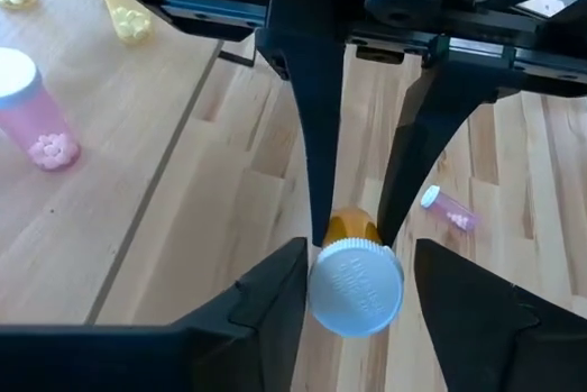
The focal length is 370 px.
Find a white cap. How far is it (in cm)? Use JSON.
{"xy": [356, 285], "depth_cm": 9.5}
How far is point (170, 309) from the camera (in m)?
0.307
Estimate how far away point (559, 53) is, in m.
0.134
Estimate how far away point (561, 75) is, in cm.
13.8
